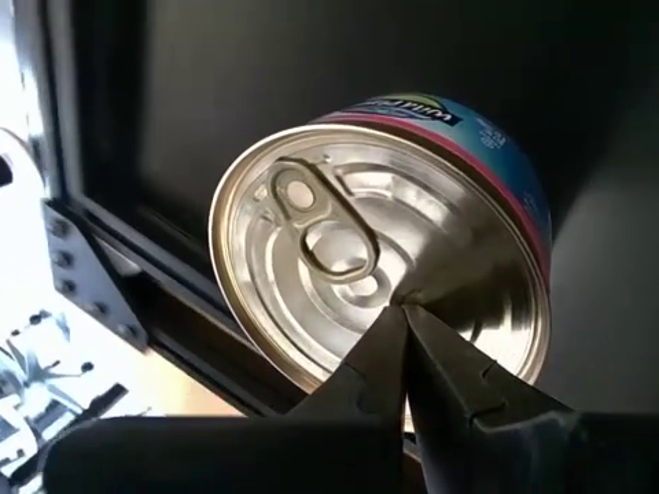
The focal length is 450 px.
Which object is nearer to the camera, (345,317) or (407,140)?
(407,140)

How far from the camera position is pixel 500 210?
0.303ft

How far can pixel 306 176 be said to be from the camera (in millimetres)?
106

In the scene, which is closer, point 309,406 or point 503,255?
point 309,406

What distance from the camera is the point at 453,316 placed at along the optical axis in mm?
107

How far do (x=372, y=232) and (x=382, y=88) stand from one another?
0.055 m

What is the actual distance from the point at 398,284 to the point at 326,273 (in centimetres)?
1.9

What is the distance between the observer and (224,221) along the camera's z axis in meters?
0.122

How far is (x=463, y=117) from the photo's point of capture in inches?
4.30

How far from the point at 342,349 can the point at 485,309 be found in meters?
0.041

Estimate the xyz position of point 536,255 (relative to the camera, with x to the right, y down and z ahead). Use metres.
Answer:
(0.046, 0.002, 0.094)

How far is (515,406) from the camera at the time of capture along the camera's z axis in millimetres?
58

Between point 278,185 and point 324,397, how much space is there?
0.060m

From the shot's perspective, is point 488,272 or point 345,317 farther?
point 345,317

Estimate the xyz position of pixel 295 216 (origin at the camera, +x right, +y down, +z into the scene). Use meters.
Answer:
(-0.008, -0.008, 0.112)

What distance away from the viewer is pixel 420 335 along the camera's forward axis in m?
0.085

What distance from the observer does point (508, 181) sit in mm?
95

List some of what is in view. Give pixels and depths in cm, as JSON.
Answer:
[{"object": "silver lid", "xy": [380, 294], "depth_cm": 11.2}]
